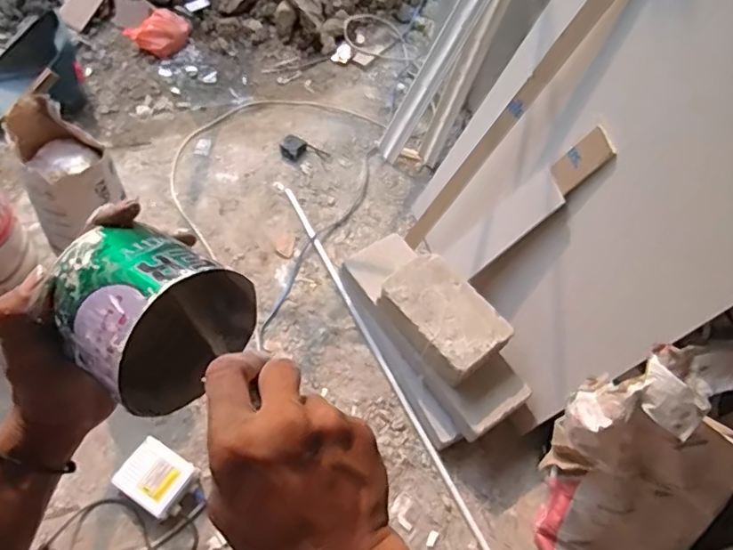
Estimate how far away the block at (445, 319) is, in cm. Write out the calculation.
Opposite edges: (398, 269), (486, 360)
Real size ≈ 34.1 cm
Apparent size = √((486 - 398)² + (360 - 269)²) = 127 px
Focal length ≈ 570 px
Depth = focal length × real size / apparent size = 570 × 34.1 / 127 = 153.0 cm
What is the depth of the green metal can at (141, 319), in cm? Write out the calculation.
Opposite edges: (57, 259), (203, 393)
Real size ≈ 12.3 cm
Apparent size = √((203 - 57)² + (393 - 259)²) = 198 px
Depth = focal length × real size / apparent size = 570 × 12.3 / 198 = 35.4 cm
